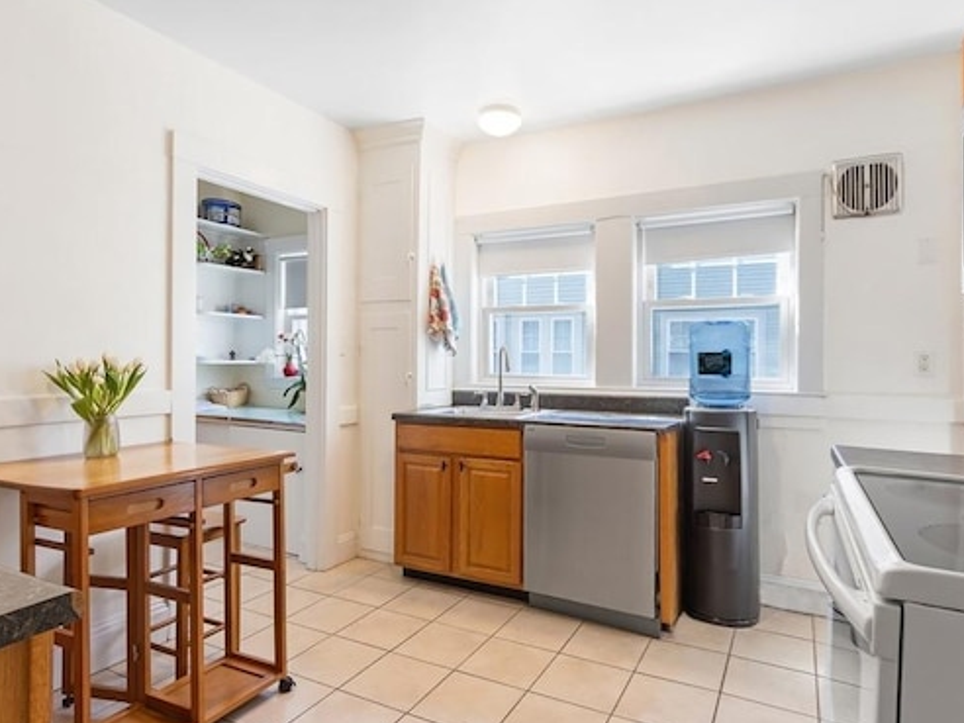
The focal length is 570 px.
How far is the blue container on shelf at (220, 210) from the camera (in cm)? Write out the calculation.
Edge pixels: (199, 206), (241, 215)
Actual size: about 30.0 cm
Apparent size = sqrt((241 - 199)^2 + (215 - 206)^2) = 43 px
Depth = focal length * actual size / apparent size = 570 * 30.0 / 43 = 397.7 cm
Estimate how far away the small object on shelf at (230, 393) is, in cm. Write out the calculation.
Edge pixels: (206, 398), (250, 391)
Actual size: about 32.8 cm
Apparent size = sqrt((250 - 206)^2 + (398 - 391)^2) = 45 px
Depth = focal length * actual size / apparent size = 570 * 32.8 / 45 = 415.5 cm
